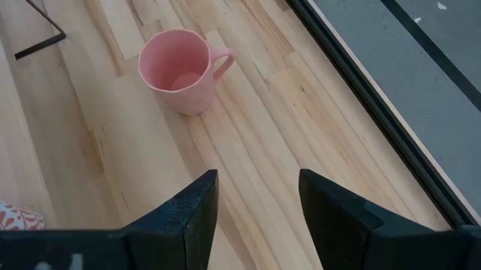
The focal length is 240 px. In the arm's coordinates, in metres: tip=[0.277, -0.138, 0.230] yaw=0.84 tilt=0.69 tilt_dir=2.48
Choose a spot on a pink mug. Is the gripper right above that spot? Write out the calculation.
Pink mug: pixel (177, 58)
Where the gripper would land: (254, 207)
Error right in the picture ≈ -0.104 m
Error up in the picture ≈ 0.200 m
Picture right, in the arm's axes = (cos(yaw), sin(yaw)) = (cos(0.84), sin(0.84)) = (0.667, 0.745)
Picture up, in the arm's axes = (-sin(yaw), cos(yaw)) = (-0.745, 0.667)
Move = error right × picture right + error up × picture up = -0.104 × (0.667, 0.745) + 0.200 × (-0.745, 0.667) = (-0.218, 0.056) m
Target = tip + move = (0.277, -0.138) + (-0.218, 0.056) = (0.059, -0.082) m
Length of the move = √((-0.218)² + 0.056²) = 0.225 m
Lined up (within 0.02 m)? 0.225 ≥ 0.02, so no
